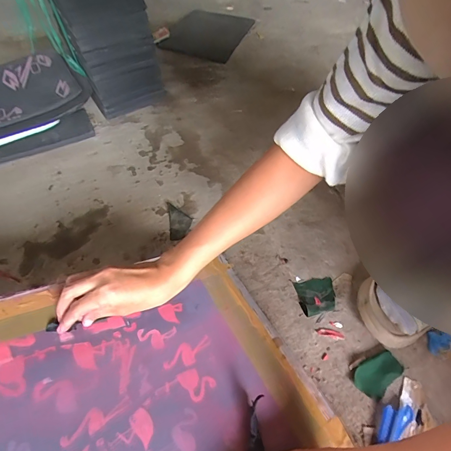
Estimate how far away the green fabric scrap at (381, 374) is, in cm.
44.4
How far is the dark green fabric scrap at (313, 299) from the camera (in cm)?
51.2
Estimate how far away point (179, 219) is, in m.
0.593
